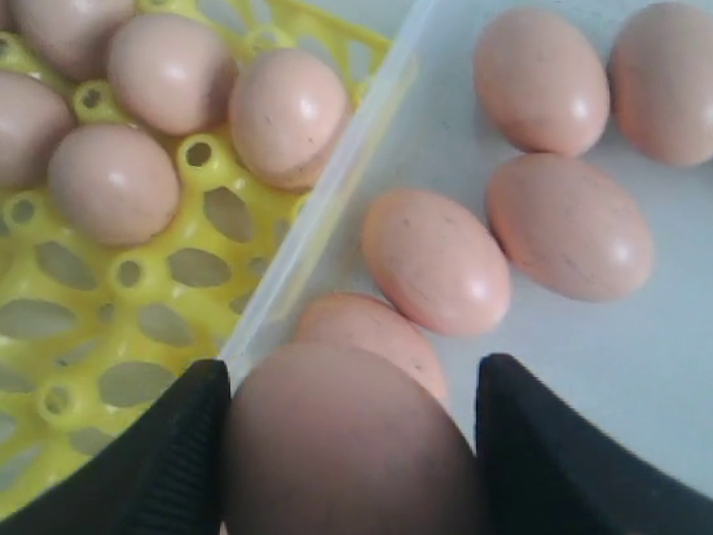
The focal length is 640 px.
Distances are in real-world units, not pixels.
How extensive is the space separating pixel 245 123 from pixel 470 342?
4.60 inches

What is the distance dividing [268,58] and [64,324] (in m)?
0.14

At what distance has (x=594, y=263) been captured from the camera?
20.1 centimetres

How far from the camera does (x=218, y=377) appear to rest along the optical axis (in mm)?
110

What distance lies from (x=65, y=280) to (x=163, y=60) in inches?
3.97

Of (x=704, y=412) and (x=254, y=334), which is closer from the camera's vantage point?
(x=254, y=334)

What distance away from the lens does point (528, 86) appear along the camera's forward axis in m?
0.21

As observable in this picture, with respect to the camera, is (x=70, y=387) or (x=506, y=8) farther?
(x=506, y=8)

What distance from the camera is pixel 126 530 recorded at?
0.07 m

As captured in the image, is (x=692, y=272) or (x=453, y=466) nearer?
(x=453, y=466)

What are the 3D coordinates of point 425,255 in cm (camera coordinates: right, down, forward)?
(2.2, -0.4, 20.6)

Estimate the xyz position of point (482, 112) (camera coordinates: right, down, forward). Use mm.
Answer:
(51, -63, 258)

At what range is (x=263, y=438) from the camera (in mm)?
99

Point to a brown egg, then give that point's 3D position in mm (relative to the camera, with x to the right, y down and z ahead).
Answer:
[348, 460], at (-1, 28, 94)

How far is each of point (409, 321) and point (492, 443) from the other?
110mm

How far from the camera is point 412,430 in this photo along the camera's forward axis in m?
0.10

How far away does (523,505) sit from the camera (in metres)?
0.10

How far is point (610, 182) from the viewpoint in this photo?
208 millimetres
